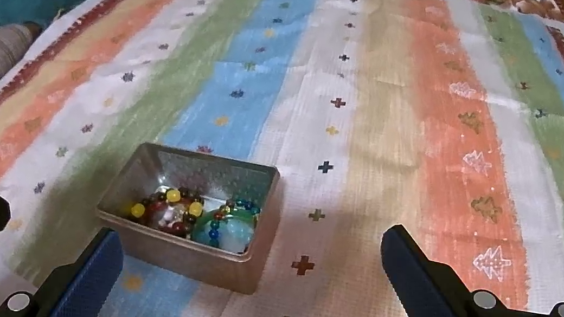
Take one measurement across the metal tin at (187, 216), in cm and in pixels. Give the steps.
Physical size: about 11.0 cm
Edge pixels: (172, 270), (205, 153)
Size in the image = sqrt((205 - 172)^2 + (270 - 153)^2) = 122 px
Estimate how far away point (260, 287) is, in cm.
26.4
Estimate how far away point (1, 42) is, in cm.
60.3
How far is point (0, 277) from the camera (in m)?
0.26
